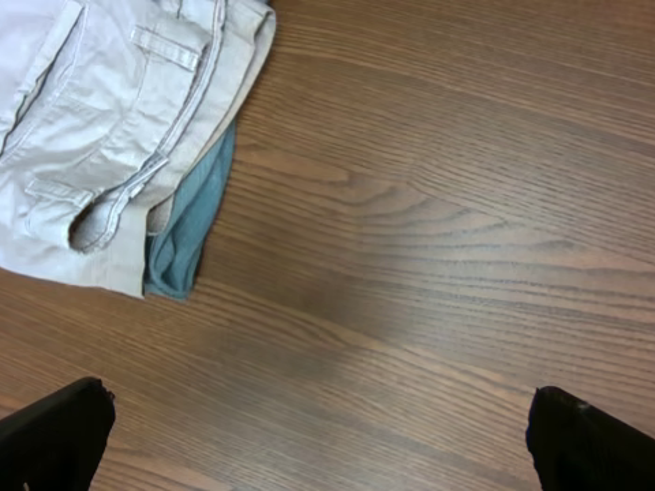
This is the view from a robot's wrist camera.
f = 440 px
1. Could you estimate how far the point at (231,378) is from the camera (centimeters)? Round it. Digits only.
38
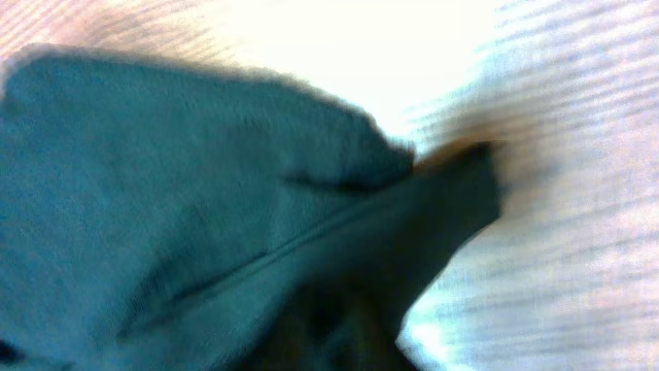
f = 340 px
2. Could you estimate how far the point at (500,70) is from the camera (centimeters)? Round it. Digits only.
10
